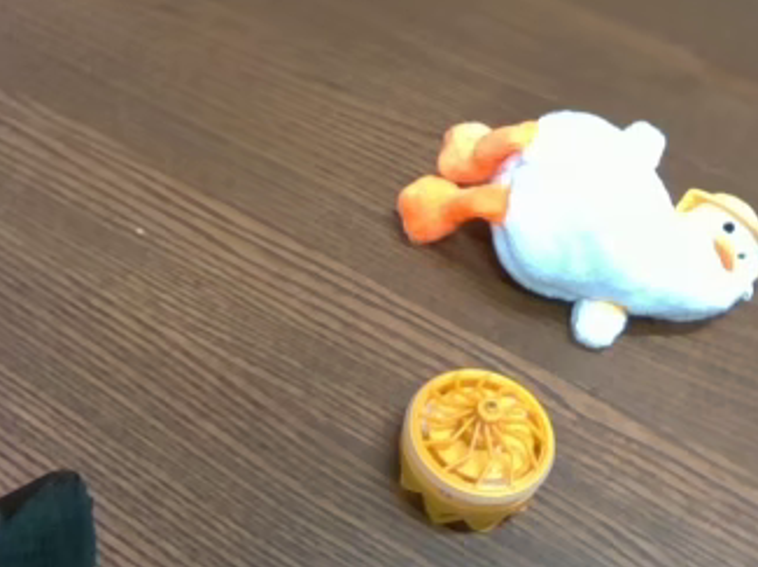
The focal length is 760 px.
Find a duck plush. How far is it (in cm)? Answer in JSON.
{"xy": [612, 250], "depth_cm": 30.9}
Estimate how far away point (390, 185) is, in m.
0.377
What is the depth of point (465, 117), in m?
0.440
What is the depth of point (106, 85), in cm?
37.8
